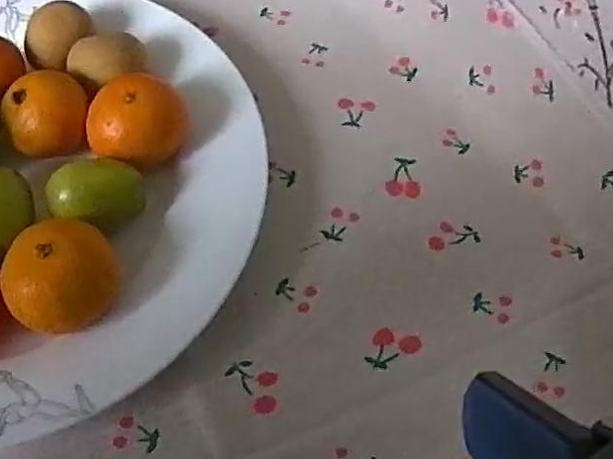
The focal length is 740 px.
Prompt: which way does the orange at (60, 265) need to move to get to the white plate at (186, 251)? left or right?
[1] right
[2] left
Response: [1] right

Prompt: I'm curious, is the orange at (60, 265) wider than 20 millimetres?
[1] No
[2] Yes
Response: [2] Yes

